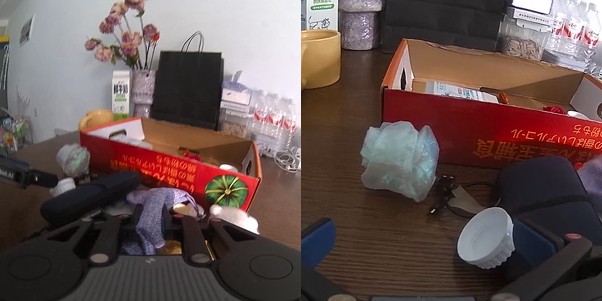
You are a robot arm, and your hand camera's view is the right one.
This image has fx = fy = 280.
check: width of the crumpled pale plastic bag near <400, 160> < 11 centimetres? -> yep
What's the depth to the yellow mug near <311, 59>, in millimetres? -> 356
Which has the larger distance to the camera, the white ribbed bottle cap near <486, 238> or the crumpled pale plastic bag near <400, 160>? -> crumpled pale plastic bag
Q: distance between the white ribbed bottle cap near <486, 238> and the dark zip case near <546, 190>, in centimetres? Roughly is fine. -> 6
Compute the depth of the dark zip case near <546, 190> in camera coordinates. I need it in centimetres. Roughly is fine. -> 19
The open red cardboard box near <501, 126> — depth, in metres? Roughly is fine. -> 0.24
